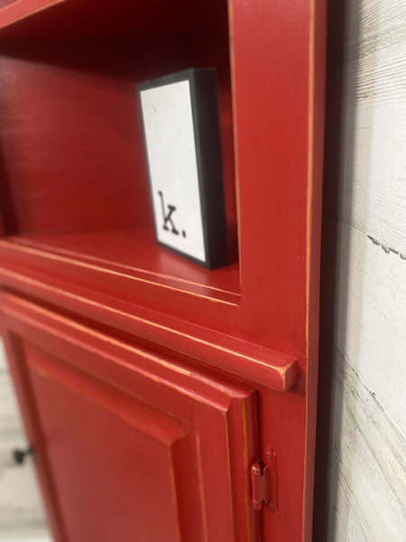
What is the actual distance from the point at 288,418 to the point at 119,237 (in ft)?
1.46

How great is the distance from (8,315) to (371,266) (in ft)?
2.28

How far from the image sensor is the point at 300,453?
17.9 inches

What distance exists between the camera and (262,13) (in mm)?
342

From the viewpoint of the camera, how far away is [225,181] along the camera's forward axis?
0.72m

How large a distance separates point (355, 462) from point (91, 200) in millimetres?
604

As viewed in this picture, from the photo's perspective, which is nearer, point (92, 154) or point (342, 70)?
point (342, 70)

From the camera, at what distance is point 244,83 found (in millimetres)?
370

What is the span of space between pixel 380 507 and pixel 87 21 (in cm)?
66

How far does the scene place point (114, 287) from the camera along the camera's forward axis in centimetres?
59

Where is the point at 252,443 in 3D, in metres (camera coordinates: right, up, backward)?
(0.06, -0.20, -0.49)

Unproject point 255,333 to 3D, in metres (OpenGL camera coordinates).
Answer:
(0.05, -0.07, -0.44)

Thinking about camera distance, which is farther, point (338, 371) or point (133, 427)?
point (133, 427)

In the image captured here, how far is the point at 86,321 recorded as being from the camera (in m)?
0.67

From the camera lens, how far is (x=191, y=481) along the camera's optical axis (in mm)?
586

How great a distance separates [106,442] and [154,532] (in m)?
0.16

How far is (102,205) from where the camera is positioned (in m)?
0.80

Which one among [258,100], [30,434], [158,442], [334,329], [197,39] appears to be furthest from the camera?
[30,434]

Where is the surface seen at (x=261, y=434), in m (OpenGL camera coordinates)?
(0.07, -0.19, -0.49)

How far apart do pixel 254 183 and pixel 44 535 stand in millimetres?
1398

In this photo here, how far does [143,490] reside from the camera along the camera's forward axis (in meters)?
0.68

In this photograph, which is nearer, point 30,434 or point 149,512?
point 149,512

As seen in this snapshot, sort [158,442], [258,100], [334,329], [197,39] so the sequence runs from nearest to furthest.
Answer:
[258,100] → [334,329] → [158,442] → [197,39]
